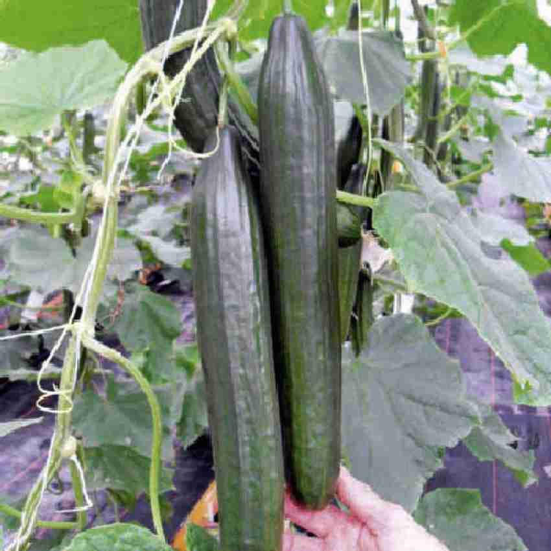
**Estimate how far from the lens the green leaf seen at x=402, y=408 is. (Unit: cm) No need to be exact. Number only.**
84

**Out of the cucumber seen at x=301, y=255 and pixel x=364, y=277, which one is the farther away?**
pixel x=364, y=277

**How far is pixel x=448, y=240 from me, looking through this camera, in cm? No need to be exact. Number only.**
67

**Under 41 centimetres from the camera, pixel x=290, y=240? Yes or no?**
no

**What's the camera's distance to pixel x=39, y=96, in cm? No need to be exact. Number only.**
78

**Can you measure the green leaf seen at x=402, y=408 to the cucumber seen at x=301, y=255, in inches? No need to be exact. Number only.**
9

